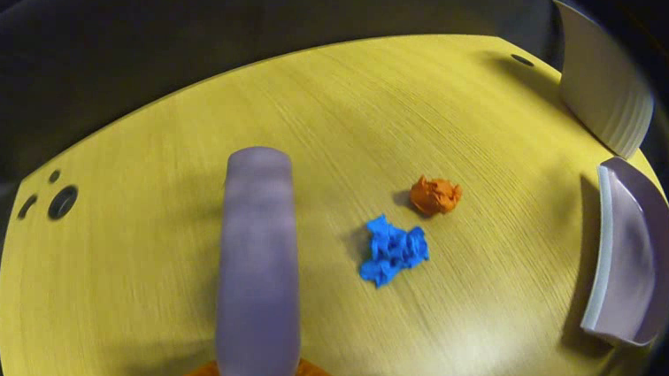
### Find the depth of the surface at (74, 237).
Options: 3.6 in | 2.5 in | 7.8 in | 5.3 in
7.8 in

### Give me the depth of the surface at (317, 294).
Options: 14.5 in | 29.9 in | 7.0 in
7.0 in

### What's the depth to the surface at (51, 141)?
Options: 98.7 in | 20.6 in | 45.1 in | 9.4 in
9.4 in

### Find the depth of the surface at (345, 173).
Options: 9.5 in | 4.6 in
9.5 in

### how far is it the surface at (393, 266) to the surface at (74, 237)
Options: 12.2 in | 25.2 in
12.2 in

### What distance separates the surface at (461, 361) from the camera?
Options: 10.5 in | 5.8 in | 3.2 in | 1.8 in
5.8 in

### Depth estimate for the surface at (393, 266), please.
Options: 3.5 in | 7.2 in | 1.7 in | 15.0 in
7.2 in

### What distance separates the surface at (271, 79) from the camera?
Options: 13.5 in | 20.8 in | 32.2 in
13.5 in

